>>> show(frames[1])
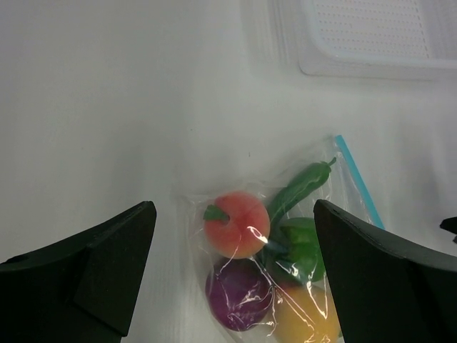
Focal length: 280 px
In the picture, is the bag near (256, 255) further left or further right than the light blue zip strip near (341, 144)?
left

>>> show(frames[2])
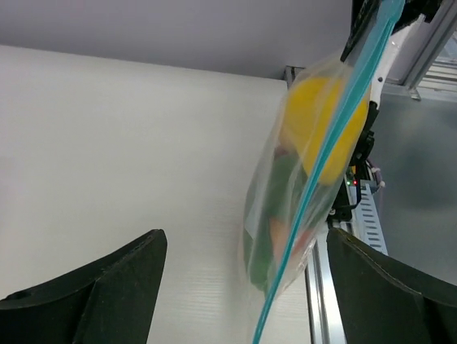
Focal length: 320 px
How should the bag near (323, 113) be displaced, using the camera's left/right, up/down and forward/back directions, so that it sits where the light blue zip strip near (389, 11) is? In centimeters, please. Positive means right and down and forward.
[2.9, -4.9, -4.5]

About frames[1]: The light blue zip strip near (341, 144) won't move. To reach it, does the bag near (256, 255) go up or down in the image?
up

